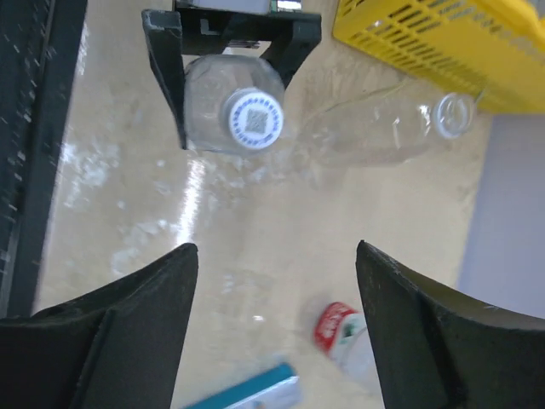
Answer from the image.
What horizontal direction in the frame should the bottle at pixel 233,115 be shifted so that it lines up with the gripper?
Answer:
right
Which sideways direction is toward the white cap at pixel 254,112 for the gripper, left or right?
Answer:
left
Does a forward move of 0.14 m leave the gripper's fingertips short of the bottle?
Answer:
no
